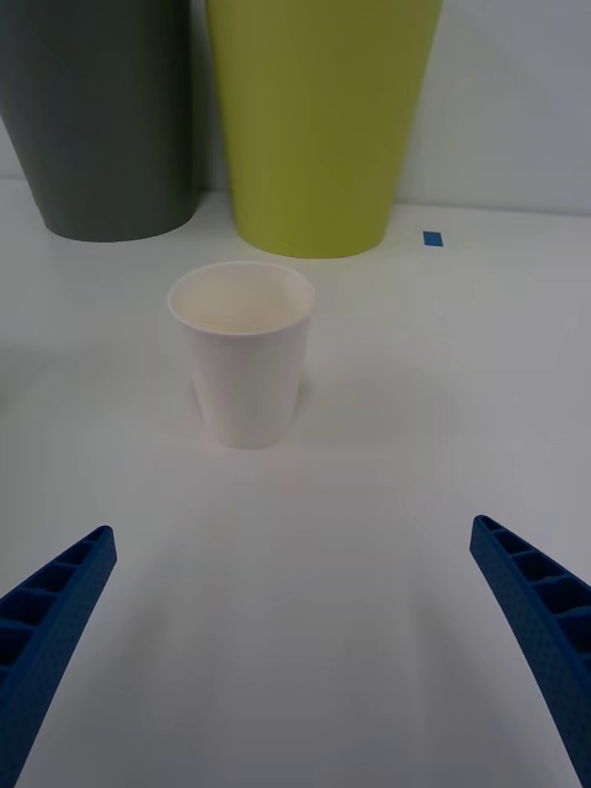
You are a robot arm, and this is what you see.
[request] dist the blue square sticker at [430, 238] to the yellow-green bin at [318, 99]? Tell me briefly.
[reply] 19.8 cm or so.
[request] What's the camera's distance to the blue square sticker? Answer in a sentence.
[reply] It's roughly 50.3 cm from the lens.
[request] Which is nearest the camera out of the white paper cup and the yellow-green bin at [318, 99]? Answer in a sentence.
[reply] The nearer one is the white paper cup.
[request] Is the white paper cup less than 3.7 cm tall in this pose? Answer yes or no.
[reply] No.
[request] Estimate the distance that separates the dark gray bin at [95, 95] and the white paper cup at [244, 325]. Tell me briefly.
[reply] Around 26.1 cm.
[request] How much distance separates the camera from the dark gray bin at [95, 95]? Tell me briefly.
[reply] Roughly 37.7 cm from the viewpoint.
